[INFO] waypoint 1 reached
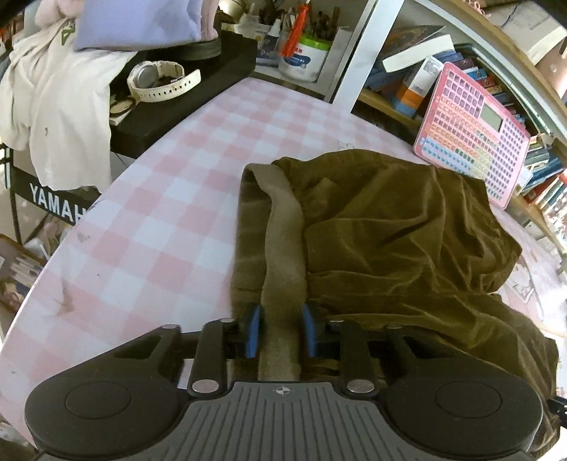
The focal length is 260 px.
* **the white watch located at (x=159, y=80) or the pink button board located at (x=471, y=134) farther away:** The pink button board.
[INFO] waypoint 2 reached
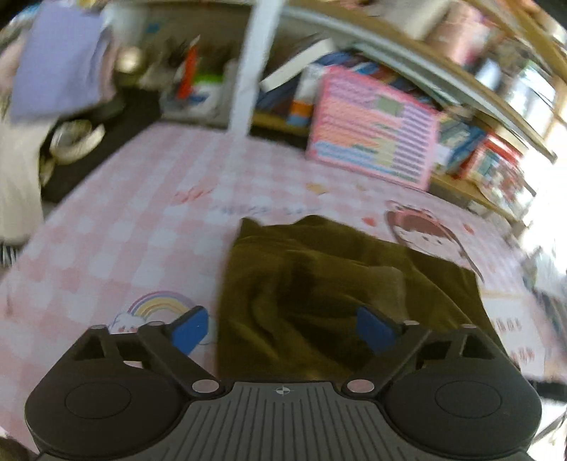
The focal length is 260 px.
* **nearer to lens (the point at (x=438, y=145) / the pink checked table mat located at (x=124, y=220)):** The pink checked table mat located at (x=124, y=220).
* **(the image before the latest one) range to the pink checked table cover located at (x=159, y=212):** 200 mm.
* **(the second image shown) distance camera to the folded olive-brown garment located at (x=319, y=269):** 217 mm.
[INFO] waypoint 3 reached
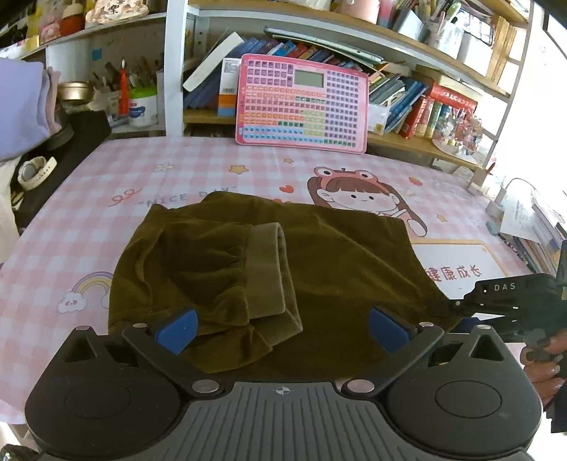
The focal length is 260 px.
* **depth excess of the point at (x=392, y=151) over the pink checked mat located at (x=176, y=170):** 229 mm.
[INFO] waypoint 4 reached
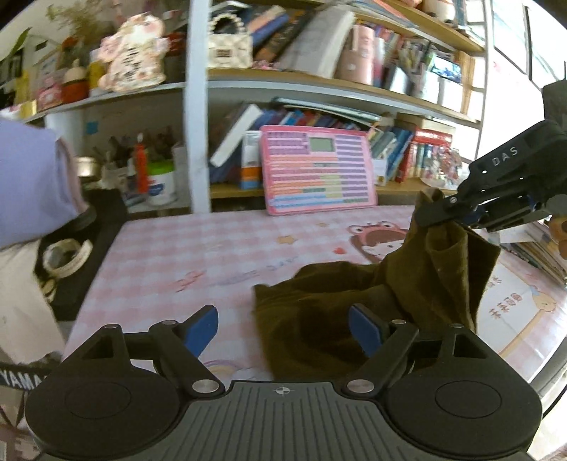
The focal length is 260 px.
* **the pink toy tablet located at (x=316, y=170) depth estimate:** 629 mm.
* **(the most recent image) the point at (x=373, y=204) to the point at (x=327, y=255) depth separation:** 225 mm.
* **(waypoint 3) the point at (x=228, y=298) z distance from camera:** 208 mm.
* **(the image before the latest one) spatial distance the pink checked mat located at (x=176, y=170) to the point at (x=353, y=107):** 428 mm.
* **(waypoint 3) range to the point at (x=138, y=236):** 234 mm.
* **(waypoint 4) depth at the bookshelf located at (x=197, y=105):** 476 mm.
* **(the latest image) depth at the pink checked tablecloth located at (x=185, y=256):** 438 mm.
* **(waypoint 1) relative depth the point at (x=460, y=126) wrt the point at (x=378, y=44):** 61 mm.
